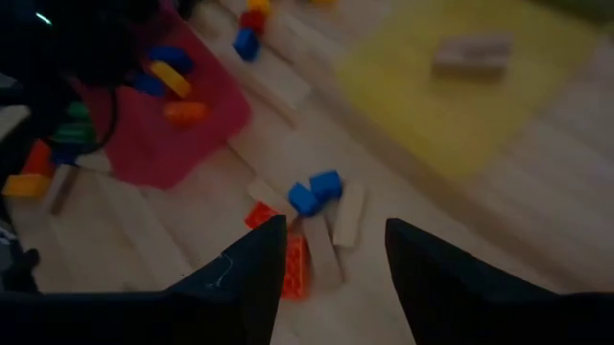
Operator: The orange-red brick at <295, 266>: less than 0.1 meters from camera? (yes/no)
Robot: no
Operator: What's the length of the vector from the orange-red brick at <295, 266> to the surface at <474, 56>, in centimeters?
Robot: 30.1 centimeters
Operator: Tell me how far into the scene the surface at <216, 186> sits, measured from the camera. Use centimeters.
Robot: 41.1 centimeters
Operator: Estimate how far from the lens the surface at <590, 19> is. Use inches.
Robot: 13.5 inches
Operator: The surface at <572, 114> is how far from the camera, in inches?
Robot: 12.7 inches
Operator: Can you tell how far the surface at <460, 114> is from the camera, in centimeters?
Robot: 35.5 centimeters
